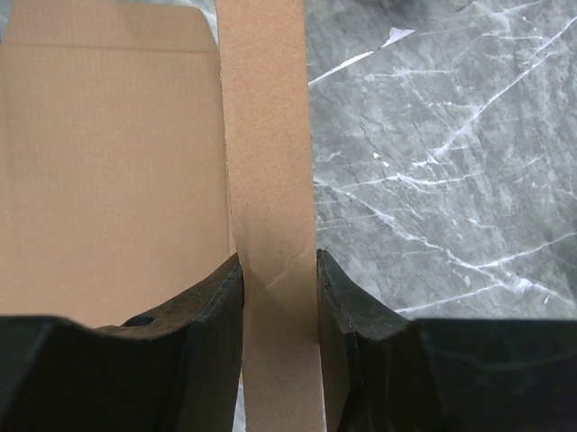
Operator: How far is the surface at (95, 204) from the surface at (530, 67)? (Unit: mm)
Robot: about 348mm
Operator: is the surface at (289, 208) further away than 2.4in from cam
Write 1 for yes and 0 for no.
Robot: 1
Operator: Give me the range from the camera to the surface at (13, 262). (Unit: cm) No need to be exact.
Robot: about 22cm
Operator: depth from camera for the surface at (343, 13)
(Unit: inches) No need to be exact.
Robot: about 10in
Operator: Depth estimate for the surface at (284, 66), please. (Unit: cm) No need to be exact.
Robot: about 12cm
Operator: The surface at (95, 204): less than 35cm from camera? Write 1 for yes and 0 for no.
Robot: 1
